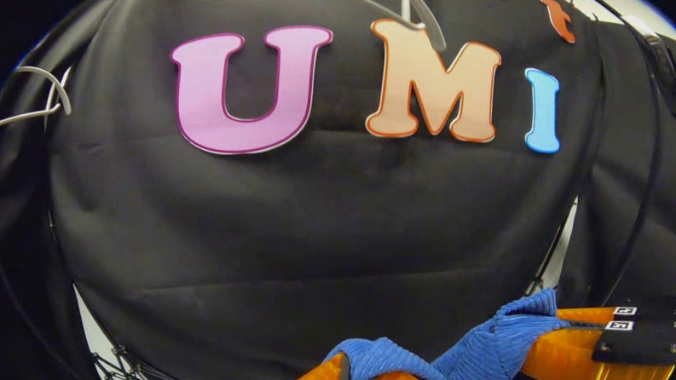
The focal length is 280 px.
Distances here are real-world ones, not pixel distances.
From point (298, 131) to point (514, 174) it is 491 millimeters.
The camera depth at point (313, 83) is 443 millimeters.
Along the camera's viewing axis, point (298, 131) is 459 millimeters out.
